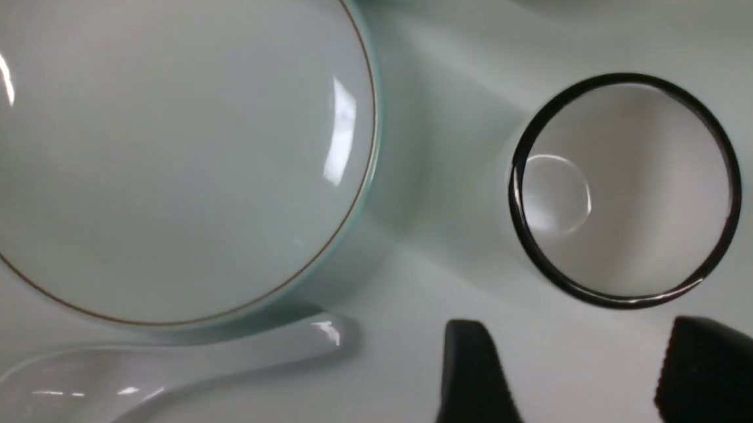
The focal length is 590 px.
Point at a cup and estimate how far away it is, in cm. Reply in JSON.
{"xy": [638, 203], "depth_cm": 23.7}
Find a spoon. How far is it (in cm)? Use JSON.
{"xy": [73, 389], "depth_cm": 26.2}
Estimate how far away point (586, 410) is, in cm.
27.0
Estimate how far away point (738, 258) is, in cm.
27.3
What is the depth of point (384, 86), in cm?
27.0
